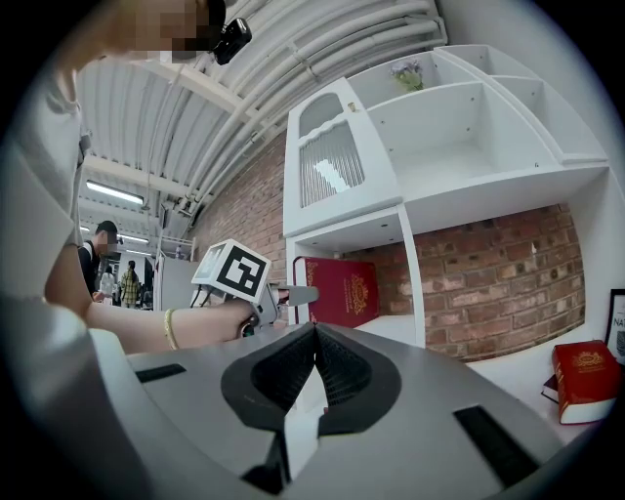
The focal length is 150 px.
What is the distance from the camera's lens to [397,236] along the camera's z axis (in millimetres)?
378

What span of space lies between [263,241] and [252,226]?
0.234 metres

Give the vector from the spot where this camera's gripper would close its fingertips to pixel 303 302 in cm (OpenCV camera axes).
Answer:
(-1.2, 3.8, 13.9)

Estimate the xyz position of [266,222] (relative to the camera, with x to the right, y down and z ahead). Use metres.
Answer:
(-0.347, -0.198, 1.028)

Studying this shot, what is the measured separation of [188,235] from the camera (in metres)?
2.964

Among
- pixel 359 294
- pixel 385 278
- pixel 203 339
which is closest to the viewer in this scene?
pixel 203 339

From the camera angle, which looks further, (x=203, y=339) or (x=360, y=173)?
(x=360, y=173)

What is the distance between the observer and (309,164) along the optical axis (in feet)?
1.306

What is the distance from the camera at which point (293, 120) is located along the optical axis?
508 mm

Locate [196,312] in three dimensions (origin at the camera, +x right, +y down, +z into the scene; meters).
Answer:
(-0.152, 0.083, 0.153)

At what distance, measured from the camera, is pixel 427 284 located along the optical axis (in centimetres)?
42.0

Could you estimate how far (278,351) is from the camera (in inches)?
2.58

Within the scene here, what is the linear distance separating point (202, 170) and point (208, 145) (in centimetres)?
38.2

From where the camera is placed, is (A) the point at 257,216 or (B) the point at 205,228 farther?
(B) the point at 205,228

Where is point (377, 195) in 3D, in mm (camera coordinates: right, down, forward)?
(120, -102, 257)

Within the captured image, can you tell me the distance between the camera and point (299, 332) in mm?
89

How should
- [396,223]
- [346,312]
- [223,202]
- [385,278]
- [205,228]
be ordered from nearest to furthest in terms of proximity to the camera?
[396,223] < [346,312] < [385,278] < [223,202] < [205,228]

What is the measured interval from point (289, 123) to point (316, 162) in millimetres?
347

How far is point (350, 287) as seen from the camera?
1.164 feet

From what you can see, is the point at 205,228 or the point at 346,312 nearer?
the point at 346,312

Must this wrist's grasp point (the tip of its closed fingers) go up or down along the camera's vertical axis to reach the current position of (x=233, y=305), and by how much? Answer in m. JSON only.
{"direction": "down", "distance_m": 0.024}

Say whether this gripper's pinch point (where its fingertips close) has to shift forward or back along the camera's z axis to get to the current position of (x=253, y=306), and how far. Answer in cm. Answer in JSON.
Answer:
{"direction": "forward", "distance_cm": 6.1}

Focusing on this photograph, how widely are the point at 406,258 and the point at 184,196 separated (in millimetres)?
3084

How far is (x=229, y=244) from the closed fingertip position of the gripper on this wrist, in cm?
13.1

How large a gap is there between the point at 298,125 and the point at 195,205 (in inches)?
98.12

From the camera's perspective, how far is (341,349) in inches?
2.91

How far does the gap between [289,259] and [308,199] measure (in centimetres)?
16.3
